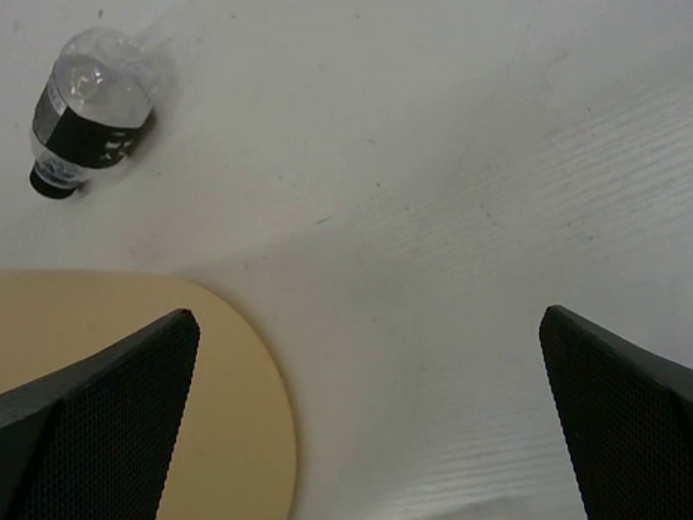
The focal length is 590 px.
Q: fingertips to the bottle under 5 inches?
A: no
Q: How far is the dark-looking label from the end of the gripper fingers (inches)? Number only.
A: 11.6
